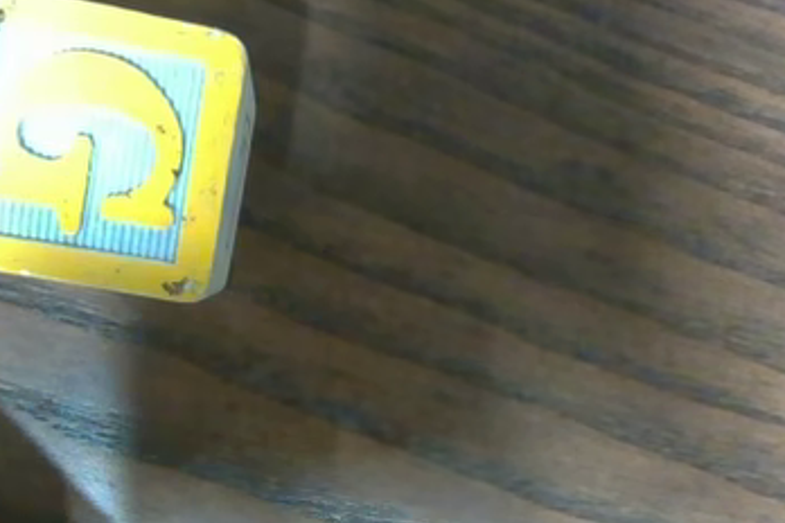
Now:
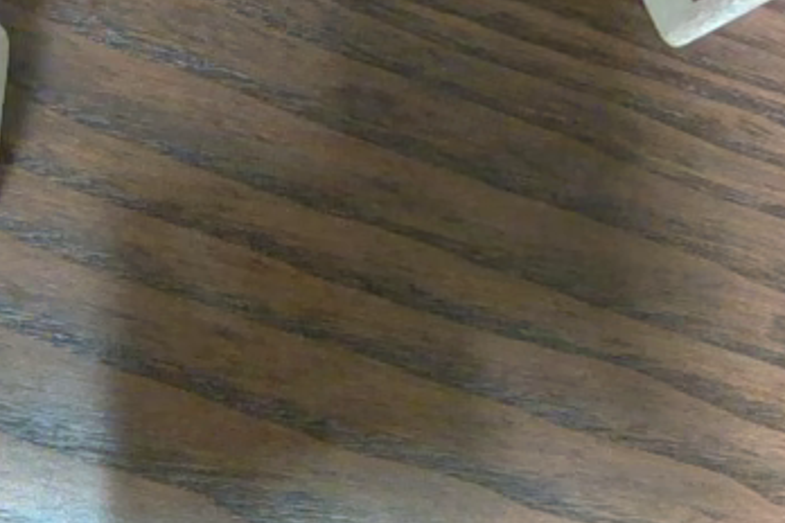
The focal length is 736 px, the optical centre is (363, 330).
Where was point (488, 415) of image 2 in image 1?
[683, 479]
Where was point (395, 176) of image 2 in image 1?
[610, 247]
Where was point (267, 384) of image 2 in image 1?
[478, 445]
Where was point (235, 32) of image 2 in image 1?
[467, 105]
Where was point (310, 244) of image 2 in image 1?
[526, 311]
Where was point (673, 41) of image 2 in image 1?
out of view
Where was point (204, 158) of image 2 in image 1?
[431, 226]
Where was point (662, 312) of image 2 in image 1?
out of view
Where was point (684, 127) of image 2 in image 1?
out of view
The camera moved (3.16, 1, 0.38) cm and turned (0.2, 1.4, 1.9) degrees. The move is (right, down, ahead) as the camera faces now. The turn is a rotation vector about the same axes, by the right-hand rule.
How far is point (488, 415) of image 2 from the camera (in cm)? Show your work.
In image 1: (683, 479)
Lens distortion: small
Corrected for the turn = (683, 479) rotated by (-0.2, -1.4, -1.9) degrees = (667, 470)
Parallax in x = 667 - 488 = 179 px
Pixels from centre = 667 - 363 = 304 px
Depth = (focal length * move right - pixels from centre * move ahead) / parallax = (736 * 3.16 - 304 * 0.38) / 179 = (2325.76 - 115.52) / 179 = 2210.24 / 179 = 12.3 cm
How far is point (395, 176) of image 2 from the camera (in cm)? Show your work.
In image 1: (610, 247)
Lens distortion: small
Corrected for the turn = (610, 247) rotated by (-0.2, -1.4, -1.9) degrees = (587, 242)
Parallax in x = 587 - 395 = 192 px
Pixels from centre = 587 - 363 = 224 px
Depth = (focal length * move right - pixels from centre * move ahead) / parallax = (736 * 3.16 - 224 * 0.38) / 192 = (2325.76 - 85.12) / 192 = 2240.64 / 192 = 11.7 cm
